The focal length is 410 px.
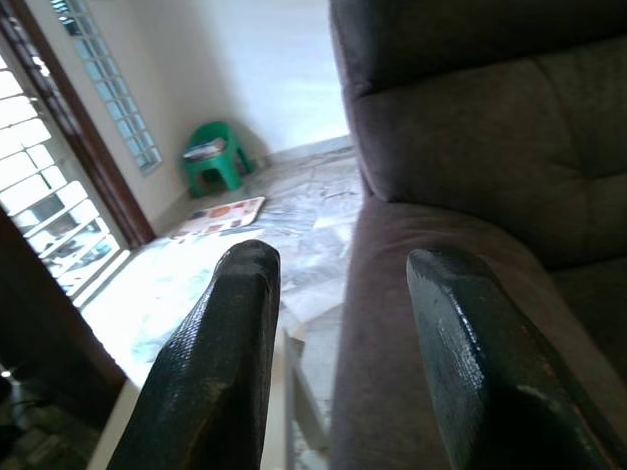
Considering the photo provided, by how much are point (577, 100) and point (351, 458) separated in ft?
1.853

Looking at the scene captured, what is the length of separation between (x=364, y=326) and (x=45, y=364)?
82.7 centimetres

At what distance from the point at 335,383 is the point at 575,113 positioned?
1.665ft

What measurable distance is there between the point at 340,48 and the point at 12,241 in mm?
705

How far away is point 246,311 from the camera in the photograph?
0.218ft

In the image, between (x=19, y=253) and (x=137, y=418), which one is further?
(x=19, y=253)

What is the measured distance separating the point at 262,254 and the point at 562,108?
0.633m

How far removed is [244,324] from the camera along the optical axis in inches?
2.52

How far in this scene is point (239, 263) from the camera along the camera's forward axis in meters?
0.081

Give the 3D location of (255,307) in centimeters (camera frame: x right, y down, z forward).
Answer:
(-1.0, 1.2, 6.8)

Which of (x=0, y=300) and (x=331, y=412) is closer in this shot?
(x=331, y=412)

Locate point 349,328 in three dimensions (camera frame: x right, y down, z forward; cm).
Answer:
(3.9, 10.1, 43.8)

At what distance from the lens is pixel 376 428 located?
312 mm

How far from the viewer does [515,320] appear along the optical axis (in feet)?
0.214

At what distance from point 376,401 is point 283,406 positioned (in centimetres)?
36.2

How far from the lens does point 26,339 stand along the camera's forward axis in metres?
0.873

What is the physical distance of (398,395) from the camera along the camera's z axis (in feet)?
1.084

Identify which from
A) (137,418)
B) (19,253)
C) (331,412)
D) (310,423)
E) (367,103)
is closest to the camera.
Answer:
(137,418)

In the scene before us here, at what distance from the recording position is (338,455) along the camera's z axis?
0.311 metres

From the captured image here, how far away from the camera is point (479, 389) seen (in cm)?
6.0

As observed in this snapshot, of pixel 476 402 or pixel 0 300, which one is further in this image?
pixel 0 300

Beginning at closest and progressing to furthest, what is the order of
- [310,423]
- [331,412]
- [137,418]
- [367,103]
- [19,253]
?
1. [137,418]
2. [331,412]
3. [367,103]
4. [19,253]
5. [310,423]

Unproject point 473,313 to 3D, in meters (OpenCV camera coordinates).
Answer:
(0.026, 0.013, 0.066)
